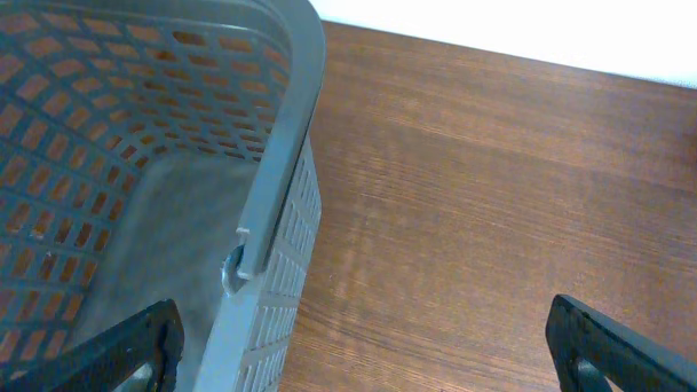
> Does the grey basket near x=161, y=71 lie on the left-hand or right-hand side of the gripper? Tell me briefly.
Measured against the claw, the grey basket lies left.
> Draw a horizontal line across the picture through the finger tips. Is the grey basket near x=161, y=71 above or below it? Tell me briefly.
The grey basket near x=161, y=71 appears above the finger tips in the picture.
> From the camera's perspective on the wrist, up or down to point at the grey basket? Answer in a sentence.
To point right at the grey basket, the image-frame shift for the gripper is up.
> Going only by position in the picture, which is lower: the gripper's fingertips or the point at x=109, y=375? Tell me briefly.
The point at x=109, y=375 is lower in the picture.
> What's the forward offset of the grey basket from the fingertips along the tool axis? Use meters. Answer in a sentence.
Counting only the direction the gripper points, the grey basket is ahead of the jaw tips by 0.256 m.
